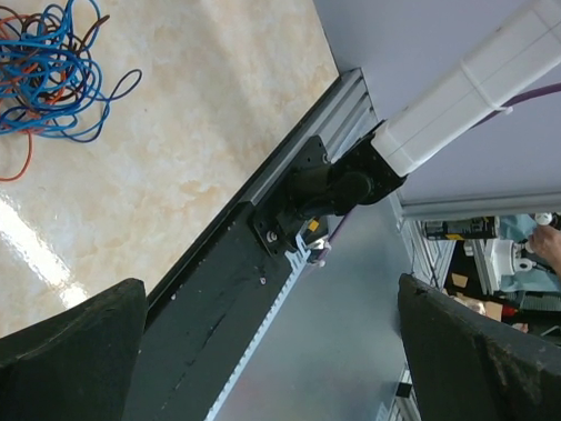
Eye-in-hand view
What's the z-distance of point column 194, row 151 from the camera?

around 43.5 cm

Which is farther out, point column 281, row 112 or point column 249, row 326?

point column 281, row 112

Estimate depth: point column 139, row 371.

around 35.7 cm

I want to know how far point column 266, row 348 is from the camera.

around 49.7 cm

If I'm looking through this camera, how far away is point column 478, row 93?

around 38.8 cm

How distant is point column 139, row 371 from point column 478, row 93?

around 37.8 cm

How far is point column 266, row 348 to point column 281, row 112?

around 29.4 cm

How far is point column 512, row 131 from me, looking through this camera?

around 70.9 cm

